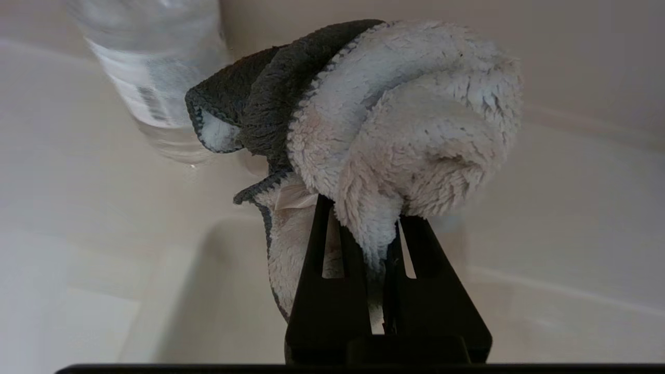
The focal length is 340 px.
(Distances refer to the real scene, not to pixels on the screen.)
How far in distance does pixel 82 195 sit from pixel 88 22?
0.126m

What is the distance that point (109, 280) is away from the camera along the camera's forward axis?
207 mm

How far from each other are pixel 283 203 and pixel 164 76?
11.0cm

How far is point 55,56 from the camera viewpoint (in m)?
0.269

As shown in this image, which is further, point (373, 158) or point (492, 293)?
point (492, 293)

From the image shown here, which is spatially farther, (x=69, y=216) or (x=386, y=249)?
(x=69, y=216)

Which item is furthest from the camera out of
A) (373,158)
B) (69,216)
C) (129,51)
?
(69,216)

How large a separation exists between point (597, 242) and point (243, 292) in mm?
210

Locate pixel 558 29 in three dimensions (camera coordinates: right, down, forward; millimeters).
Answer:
(129, -92, 190)

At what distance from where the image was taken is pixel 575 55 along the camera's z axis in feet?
0.660

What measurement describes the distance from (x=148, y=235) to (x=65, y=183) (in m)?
0.073

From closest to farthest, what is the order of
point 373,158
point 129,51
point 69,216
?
point 373,158
point 129,51
point 69,216

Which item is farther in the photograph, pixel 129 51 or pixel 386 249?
pixel 129 51

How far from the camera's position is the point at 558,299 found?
0.205 metres

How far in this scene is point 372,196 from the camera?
9.2cm

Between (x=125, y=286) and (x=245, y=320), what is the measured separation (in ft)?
0.254

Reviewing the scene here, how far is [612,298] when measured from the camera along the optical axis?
0.187m

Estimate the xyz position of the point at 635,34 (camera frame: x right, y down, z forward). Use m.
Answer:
(0.168, -0.087, 0.186)

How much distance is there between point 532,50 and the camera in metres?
0.203

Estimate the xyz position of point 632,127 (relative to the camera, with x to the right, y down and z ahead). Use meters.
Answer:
(0.209, -0.045, 0.234)

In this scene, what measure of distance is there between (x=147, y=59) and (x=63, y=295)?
0.150 m

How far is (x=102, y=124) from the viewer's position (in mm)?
254

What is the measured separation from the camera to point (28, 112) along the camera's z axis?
0.254 meters
